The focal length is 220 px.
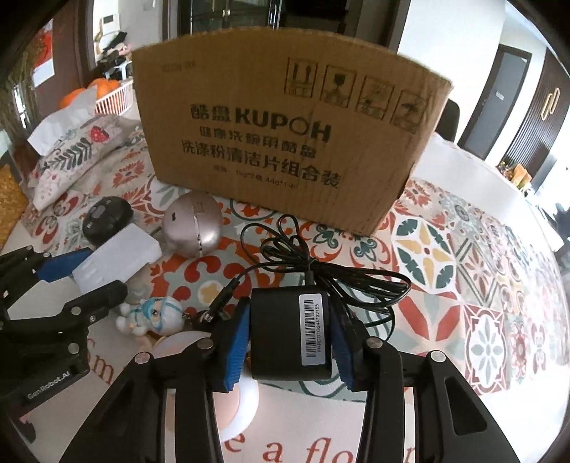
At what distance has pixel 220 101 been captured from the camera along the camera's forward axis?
11.7 cm

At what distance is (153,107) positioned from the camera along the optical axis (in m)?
0.12

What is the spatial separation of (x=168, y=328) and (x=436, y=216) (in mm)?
303

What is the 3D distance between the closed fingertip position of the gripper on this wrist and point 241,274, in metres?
0.05

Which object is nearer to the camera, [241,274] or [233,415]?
[233,415]

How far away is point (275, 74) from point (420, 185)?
262mm

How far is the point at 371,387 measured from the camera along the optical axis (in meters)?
0.06

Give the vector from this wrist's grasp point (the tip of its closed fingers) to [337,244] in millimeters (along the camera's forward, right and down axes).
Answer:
(59, 42, -37)

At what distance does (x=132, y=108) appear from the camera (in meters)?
0.36

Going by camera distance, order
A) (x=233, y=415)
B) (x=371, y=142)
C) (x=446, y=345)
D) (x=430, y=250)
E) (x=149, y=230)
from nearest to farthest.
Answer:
(x=233, y=415) → (x=371, y=142) → (x=446, y=345) → (x=149, y=230) → (x=430, y=250)

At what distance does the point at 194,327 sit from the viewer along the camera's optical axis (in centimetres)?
12.5

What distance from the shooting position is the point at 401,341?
0.471 ft

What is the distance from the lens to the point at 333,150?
130mm

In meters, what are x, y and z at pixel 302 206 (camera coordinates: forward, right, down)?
(0.181, 0.012, -0.033)

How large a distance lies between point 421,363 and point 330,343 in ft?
0.15

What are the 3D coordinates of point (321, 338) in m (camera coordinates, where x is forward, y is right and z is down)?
(0.100, 0.016, 0.046)

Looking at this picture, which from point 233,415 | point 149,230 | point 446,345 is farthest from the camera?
point 149,230

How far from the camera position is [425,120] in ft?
0.30

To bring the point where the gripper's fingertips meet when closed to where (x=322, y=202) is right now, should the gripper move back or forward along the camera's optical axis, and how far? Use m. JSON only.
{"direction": "forward", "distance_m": 0.042}

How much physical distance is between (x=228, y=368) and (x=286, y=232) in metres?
0.14

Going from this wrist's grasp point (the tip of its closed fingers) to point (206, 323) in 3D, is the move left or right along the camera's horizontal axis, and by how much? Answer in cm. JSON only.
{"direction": "left", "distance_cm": 5.4}

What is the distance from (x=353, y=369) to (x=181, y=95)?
0.19 meters

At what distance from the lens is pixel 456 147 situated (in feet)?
1.39

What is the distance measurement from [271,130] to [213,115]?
0.04 m

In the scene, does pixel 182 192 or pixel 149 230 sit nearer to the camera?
pixel 149 230

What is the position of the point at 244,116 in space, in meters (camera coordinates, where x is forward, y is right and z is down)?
(0.125, -0.029, -0.085)

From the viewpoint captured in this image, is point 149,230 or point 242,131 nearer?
point 242,131
